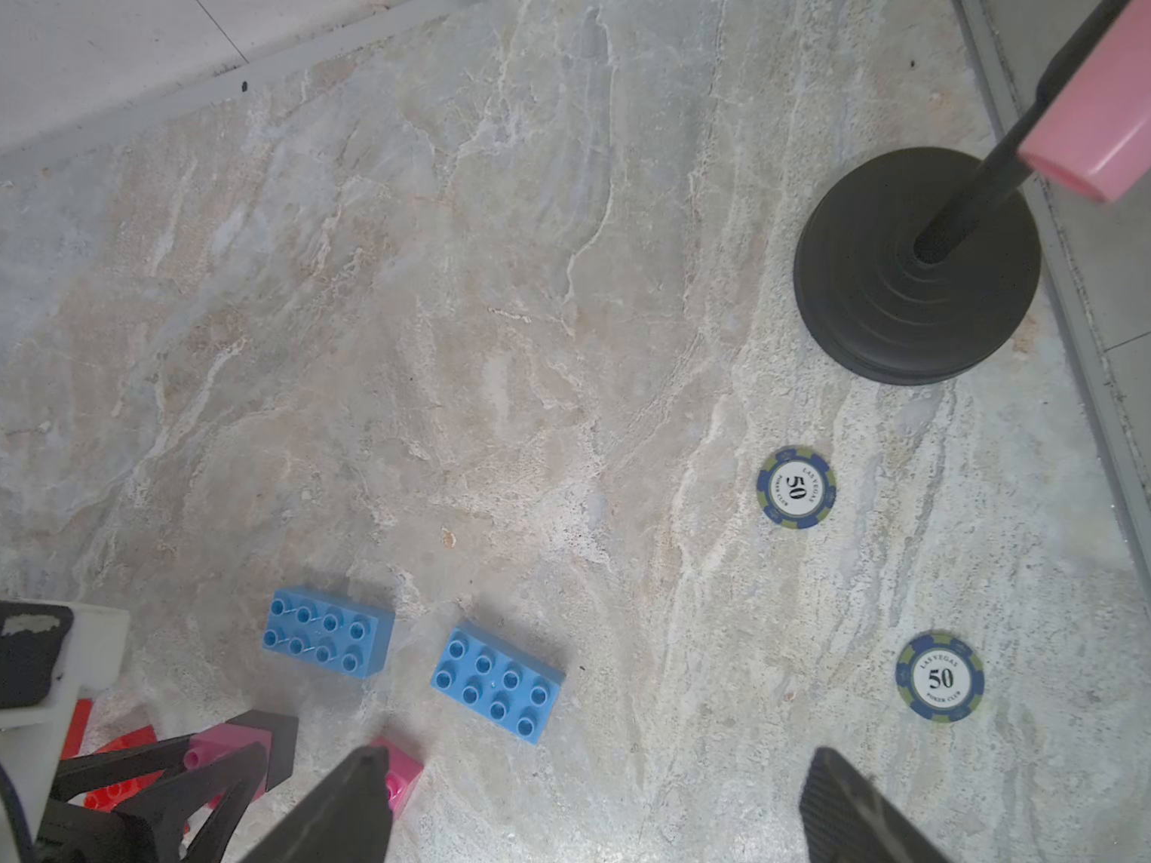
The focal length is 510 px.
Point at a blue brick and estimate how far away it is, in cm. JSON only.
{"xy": [489, 677], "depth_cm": 26.5}
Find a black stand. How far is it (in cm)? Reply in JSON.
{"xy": [916, 259], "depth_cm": 25.3}
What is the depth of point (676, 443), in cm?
28.3
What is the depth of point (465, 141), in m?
0.315
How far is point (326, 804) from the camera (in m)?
0.079
